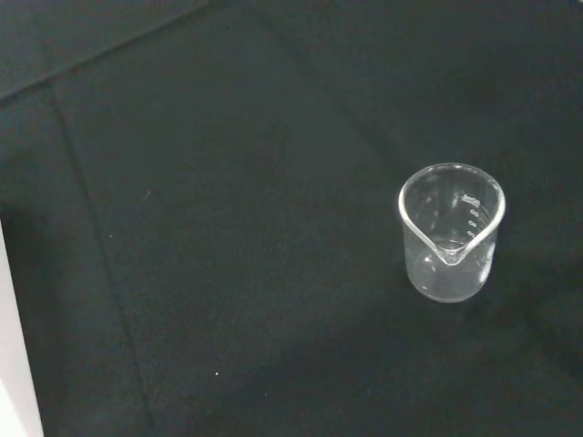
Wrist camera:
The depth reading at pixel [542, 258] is 35.2 cm.
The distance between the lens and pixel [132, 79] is 52.7 cm.
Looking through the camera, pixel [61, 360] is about 37.3 cm away.
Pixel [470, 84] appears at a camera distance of 44.6 cm.
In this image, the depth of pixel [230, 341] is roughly 35.8 cm.
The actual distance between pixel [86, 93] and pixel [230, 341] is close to 30.2 cm.
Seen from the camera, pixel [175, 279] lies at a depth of 39.3 cm.
